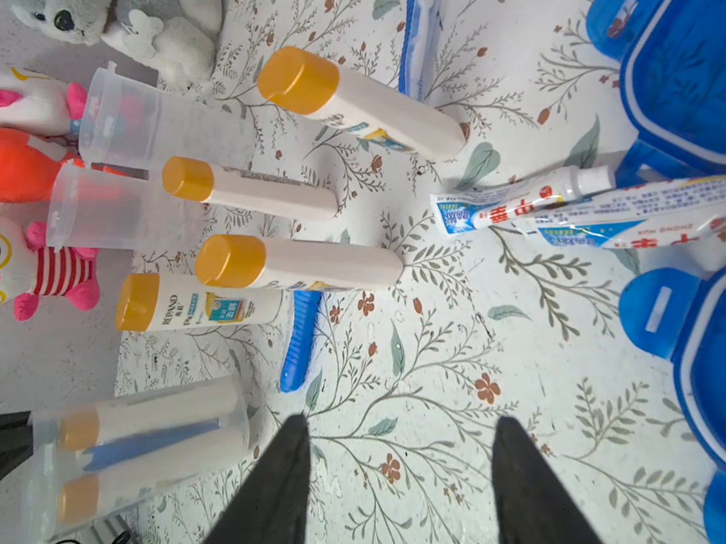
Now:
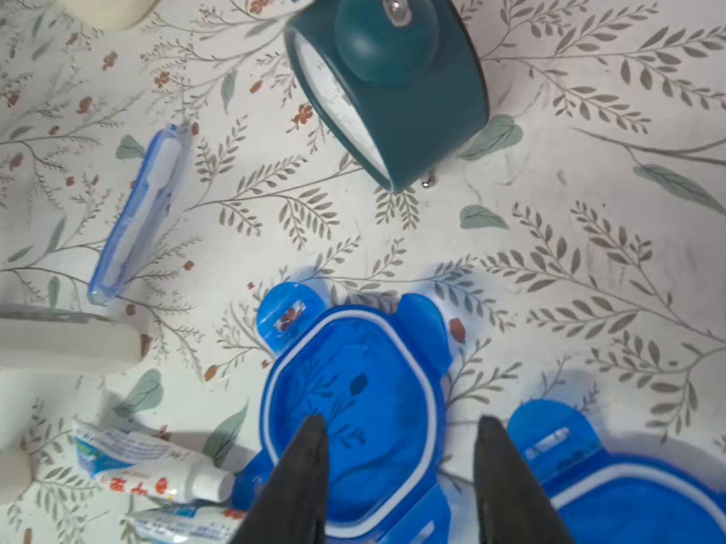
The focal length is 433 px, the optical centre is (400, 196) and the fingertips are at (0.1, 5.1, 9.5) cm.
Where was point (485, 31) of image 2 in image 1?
out of view
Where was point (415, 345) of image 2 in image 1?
out of view
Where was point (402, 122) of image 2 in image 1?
out of view
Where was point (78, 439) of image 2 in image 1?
[443, 204]
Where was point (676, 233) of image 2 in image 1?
out of view
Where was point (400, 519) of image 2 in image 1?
out of view
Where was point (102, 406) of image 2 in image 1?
[444, 189]
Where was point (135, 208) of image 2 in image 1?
[416, 28]
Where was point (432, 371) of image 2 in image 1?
out of view
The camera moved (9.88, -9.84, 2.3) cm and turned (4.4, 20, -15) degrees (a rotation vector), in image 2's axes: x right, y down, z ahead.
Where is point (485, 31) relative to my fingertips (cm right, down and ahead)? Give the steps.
Same point in image 1: out of view, so can't triangulate
Depth by eye ≈ 23.9 cm
Right of the camera ≈ 4.7 cm
Down from the camera ≈ -8.5 cm
From the fingertips = (right, down, depth) - fingertips = (4.7, -8.5, 23.9) - (0.1, 5.1, 9.5) = (4.6, -13.6, 14.4) cm
If I closed now, would that point be between the fingertips? no
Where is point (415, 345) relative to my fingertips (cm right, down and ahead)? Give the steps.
Same point in image 1: out of view, so can't triangulate
Depth by eye ≈ 19.0 cm
Right of the camera ≈ 0.7 cm
Down from the camera ≈ 6.1 cm
From the fingertips = (right, down, depth) - fingertips = (0.7, 6.1, 19.0) - (0.1, 5.1, 9.5) = (0.6, 1.0, 9.5) cm
If I closed now, would that point be between the fingertips? no
